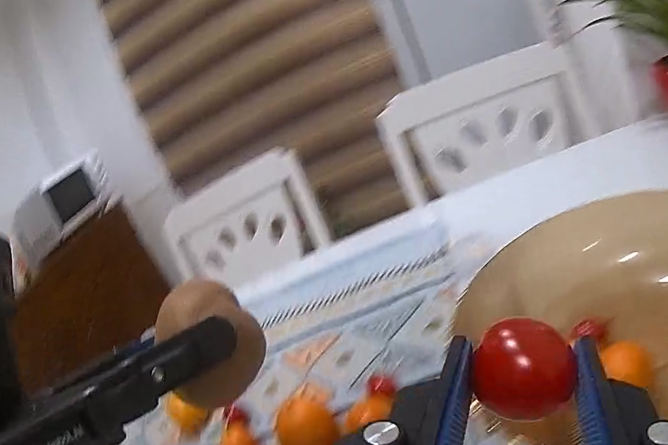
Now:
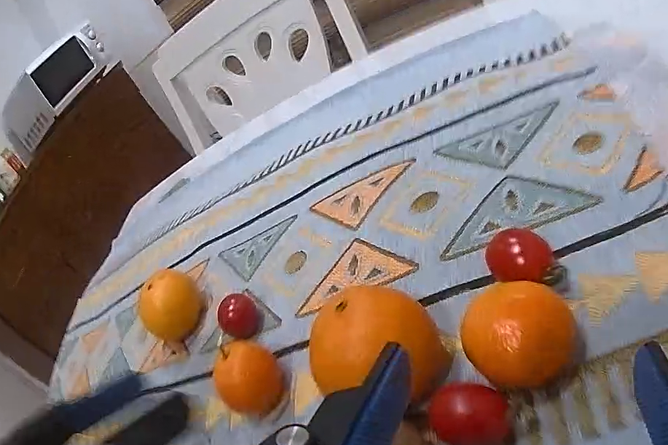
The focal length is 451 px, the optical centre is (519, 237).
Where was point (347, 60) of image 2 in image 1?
[311, 247]
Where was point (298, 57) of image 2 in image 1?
[276, 239]
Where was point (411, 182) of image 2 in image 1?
[338, 347]
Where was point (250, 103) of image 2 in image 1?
[239, 271]
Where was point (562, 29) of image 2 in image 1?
[447, 240]
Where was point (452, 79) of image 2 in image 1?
[372, 278]
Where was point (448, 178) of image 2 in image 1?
[357, 346]
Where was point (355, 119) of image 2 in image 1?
[311, 302]
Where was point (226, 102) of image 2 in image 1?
[220, 266]
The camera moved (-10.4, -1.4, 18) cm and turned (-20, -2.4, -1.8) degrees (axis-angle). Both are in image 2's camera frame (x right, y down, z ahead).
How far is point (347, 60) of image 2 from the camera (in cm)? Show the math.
Match in image 1: (311, 247)
Lens distortion: too large to triangulate
Depth by eye ≈ 61.8 cm
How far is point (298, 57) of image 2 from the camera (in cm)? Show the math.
Match in image 1: (276, 239)
Lens distortion: too large to triangulate
Depth by eye ≈ 60.4 cm
